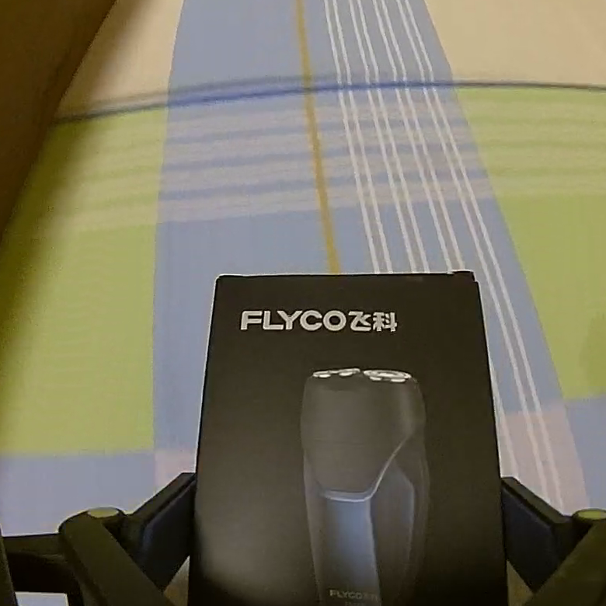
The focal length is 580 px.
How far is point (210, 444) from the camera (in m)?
0.129
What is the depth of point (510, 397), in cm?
20.3
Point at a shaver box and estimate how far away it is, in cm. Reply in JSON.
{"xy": [349, 498], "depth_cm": 12.1}
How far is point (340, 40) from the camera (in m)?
0.283
